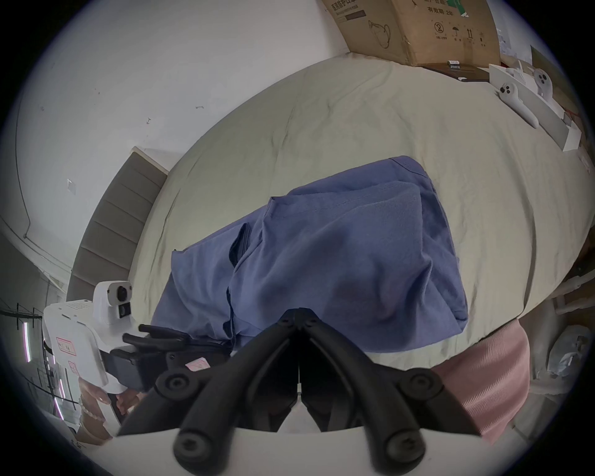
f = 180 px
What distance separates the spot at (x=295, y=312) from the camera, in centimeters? 9.9
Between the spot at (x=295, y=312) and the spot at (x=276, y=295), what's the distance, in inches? 3.5
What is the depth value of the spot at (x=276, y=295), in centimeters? 18.2
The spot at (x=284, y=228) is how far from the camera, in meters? 0.214
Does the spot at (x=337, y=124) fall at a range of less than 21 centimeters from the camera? no
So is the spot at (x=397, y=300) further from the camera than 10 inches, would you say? no
